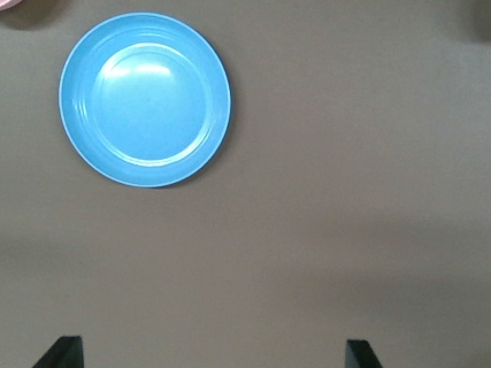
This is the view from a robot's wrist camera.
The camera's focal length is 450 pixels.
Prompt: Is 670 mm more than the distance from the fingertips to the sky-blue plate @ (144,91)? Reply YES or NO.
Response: YES.

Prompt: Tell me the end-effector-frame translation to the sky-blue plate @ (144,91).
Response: Left 109 mm / up 131 mm / forward 383 mm.

